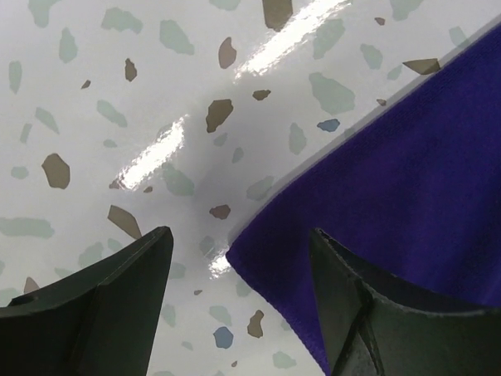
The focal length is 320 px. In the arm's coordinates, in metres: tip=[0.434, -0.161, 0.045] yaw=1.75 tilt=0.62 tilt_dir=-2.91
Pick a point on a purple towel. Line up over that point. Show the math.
Purple towel: pixel (415, 193)
Spot straight below the gripper: (242, 212)
Offset right in the image ≈ 0.091 m
Offset up in the image ≈ 0.013 m
Image right, in the arm's axes = (cos(yaw), sin(yaw)) = (cos(1.75), sin(1.75)) = (-0.178, 0.984)
Image up, in the arm's axes = (-sin(yaw), cos(yaw)) = (-0.984, -0.178)
Move = offset right × image right + offset up × image up = 0.091 × (-0.178, 0.984) + 0.013 × (-0.984, -0.178) = (-0.029, 0.087) m
Goal = tip + move = (0.434, -0.161) + (-0.029, 0.087) = (0.405, -0.074) m
Distance to move = √((-0.029)² + 0.087²) = 0.092 m
Lined up before the move (within 0.02 m)? 0.092 ≥ 0.02, so no
